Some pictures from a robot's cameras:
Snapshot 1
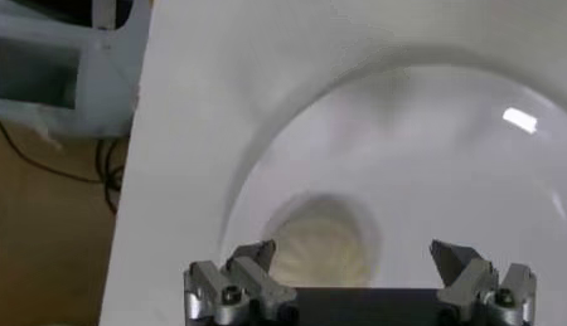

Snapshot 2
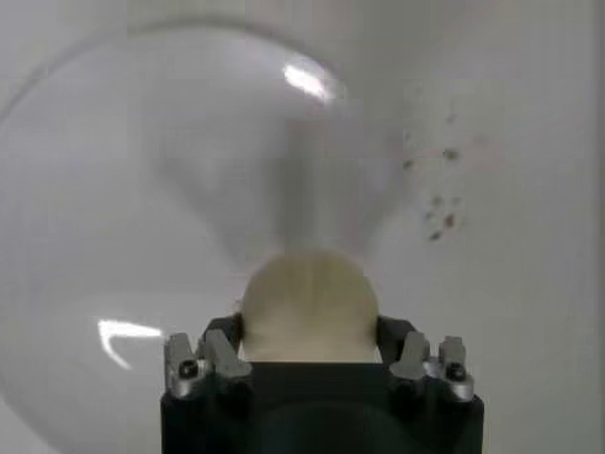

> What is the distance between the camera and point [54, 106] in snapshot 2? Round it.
It's 0.27 metres away.
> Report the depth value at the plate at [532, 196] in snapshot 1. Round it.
Depth: 0.30 metres.
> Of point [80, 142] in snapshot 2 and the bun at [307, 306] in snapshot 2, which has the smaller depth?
The closer one is the bun at [307, 306] in snapshot 2.
